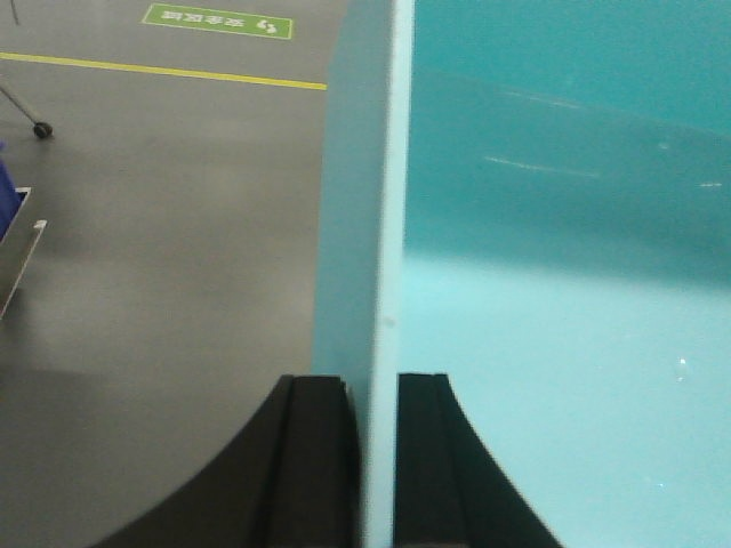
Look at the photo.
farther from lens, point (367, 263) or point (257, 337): point (257, 337)
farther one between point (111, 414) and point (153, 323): point (153, 323)
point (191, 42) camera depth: 281 centimeters
